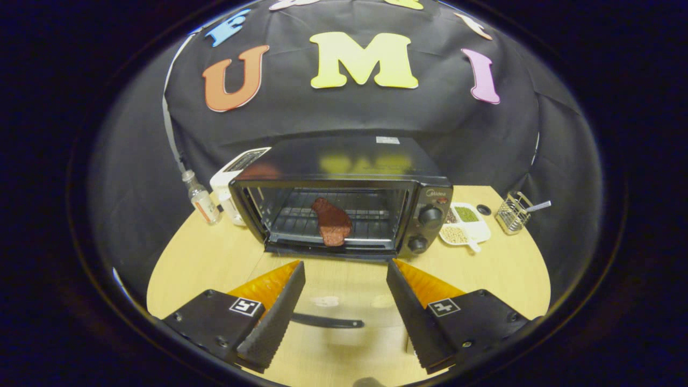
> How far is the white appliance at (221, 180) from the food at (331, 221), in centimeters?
27.4
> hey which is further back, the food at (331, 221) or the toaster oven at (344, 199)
toaster oven
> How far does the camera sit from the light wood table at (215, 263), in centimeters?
28.2
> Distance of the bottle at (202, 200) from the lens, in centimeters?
35.7
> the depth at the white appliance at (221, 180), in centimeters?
31.3
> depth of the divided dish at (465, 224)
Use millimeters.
362
